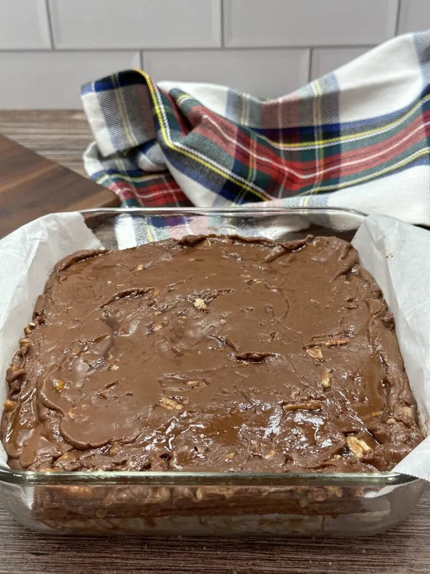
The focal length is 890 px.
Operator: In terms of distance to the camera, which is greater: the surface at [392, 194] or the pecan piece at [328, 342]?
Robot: The surface at [392, 194] is further away.
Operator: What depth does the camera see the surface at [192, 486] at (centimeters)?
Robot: About 39.5 cm from the camera.
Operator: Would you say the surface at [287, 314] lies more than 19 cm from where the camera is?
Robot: Yes
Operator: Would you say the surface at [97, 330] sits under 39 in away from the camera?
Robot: Yes
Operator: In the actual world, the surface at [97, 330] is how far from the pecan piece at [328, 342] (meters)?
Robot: Best guess: 0.122 m.
